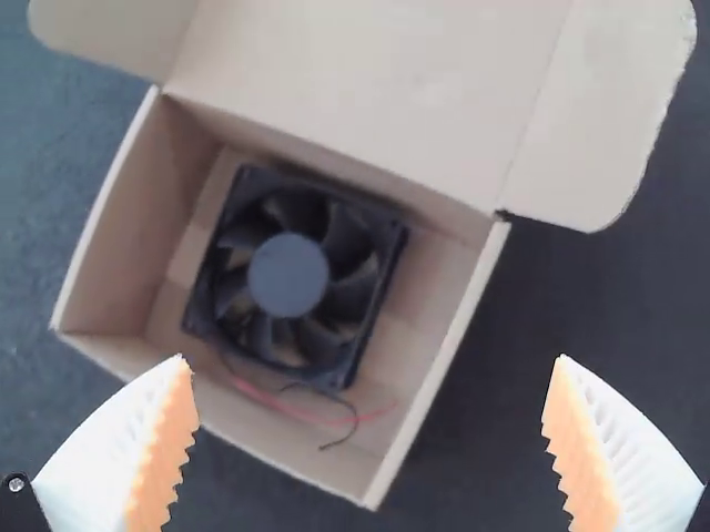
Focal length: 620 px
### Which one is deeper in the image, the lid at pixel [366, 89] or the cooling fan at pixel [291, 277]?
the cooling fan

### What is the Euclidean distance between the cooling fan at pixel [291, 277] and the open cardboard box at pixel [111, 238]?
approx. 9.3 cm

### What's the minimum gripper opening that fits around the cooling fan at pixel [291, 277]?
approx. 9.4 cm

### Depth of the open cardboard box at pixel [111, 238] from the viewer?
approx. 27.6 cm

